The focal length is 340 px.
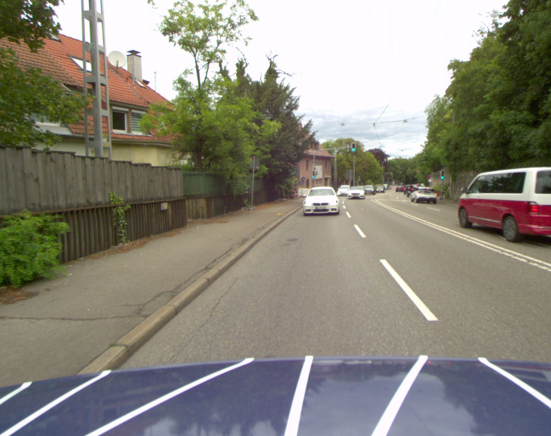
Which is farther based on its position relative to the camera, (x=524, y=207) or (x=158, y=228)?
(x=158, y=228)

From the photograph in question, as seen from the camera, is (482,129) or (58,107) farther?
(482,129)

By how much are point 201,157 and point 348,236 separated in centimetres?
729

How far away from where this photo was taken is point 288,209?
2118cm

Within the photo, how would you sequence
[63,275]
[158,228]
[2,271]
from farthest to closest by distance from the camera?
[158,228] → [63,275] → [2,271]

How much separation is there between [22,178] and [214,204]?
900 centimetres

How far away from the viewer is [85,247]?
7065 mm

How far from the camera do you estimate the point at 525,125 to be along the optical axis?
53.3 feet

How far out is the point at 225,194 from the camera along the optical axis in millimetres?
16513

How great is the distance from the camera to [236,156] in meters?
14.5

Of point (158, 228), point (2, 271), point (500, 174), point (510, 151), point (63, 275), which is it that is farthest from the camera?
point (500, 174)

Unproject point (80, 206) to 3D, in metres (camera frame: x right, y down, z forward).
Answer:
(-3.67, -0.26, 6.89)

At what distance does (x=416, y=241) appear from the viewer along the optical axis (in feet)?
33.3

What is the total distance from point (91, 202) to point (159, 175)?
2.97 metres

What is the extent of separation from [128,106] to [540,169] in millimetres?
21563

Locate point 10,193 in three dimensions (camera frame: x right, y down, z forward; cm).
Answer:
(-385, -39, 540)

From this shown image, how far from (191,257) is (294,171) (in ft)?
67.3

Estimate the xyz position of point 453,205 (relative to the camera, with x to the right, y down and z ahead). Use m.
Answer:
(16.06, -1.09, 28.74)

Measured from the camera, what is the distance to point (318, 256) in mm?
8496

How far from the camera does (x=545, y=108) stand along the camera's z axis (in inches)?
617

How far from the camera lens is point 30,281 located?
16.5 feet

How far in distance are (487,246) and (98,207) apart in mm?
9849

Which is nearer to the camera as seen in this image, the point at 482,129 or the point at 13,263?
the point at 13,263
